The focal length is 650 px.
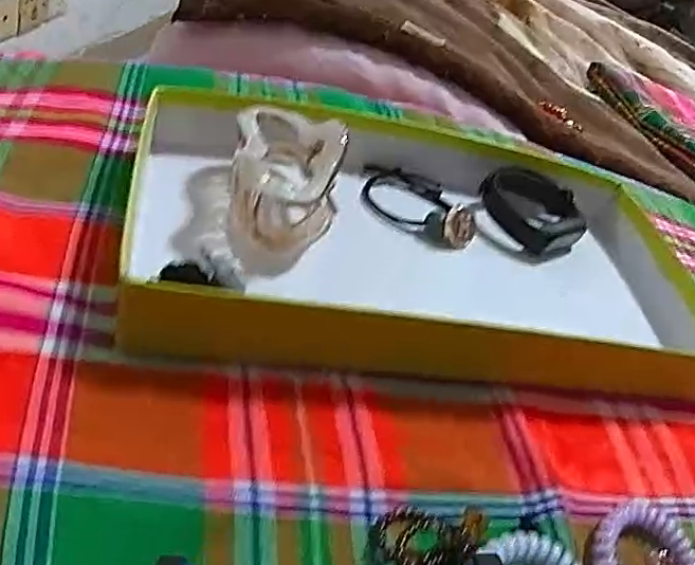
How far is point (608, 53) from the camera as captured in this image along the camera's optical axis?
3.289 feet

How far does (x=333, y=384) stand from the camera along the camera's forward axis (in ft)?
0.748

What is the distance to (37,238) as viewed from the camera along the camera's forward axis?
0.243 m

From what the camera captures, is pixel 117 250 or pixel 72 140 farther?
pixel 72 140

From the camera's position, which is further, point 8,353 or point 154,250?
point 154,250

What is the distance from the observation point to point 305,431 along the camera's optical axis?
0.209 meters

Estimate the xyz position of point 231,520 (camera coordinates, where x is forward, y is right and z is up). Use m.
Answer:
(0.176, -0.034, -0.068)

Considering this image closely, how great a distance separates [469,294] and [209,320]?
13.1 cm

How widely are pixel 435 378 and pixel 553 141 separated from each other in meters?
0.401

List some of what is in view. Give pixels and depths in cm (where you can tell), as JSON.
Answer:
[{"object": "yellow-green tray", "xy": [397, 339], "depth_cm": 22.5}, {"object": "purple coil hair tie", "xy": [644, 559]}, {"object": "brown blanket", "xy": [491, 14], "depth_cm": 75.4}]

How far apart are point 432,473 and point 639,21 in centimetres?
184.2

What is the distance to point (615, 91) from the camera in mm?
804

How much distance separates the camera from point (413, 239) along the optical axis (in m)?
0.312

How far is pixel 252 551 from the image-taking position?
0.561 ft

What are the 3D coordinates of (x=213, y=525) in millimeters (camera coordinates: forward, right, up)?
(173, -38, -68)

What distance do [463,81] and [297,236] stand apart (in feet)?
1.165

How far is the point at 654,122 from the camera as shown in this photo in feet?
2.481

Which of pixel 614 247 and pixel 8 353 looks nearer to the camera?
pixel 8 353
